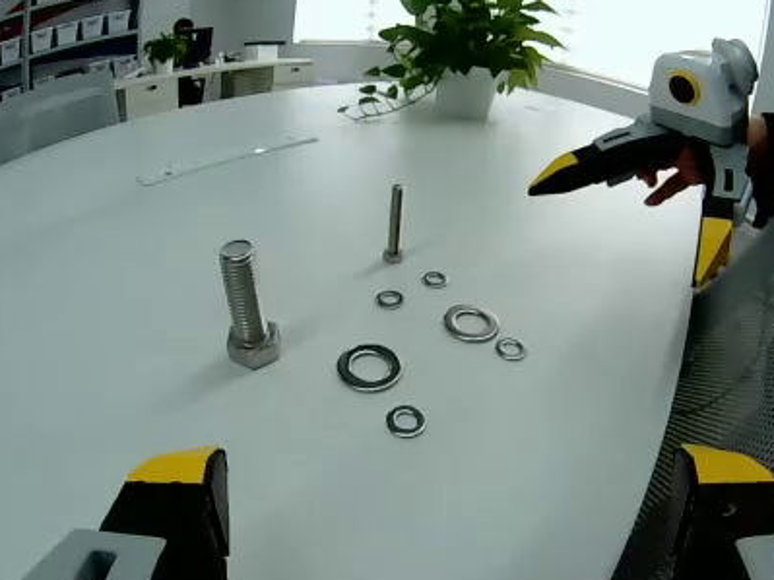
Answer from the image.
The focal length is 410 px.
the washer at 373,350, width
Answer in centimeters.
3.6 cm
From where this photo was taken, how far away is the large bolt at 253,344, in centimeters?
20.8 cm
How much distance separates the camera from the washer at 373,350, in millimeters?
236 mm
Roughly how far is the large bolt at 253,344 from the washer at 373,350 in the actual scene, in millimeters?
70 mm
